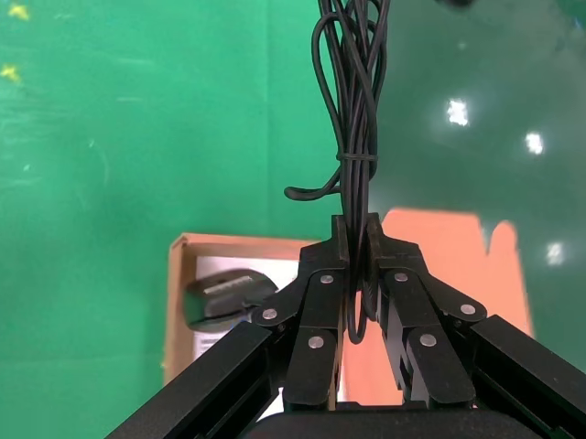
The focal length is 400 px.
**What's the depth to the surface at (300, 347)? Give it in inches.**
3.4 inches.

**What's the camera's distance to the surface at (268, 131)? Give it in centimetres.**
43.7 centimetres.

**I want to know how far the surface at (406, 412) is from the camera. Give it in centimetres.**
6.6 centimetres.

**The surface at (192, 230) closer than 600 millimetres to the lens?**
Yes.

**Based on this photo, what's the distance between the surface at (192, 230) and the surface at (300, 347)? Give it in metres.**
0.295 metres.

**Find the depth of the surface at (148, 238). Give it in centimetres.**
34.7 centimetres.

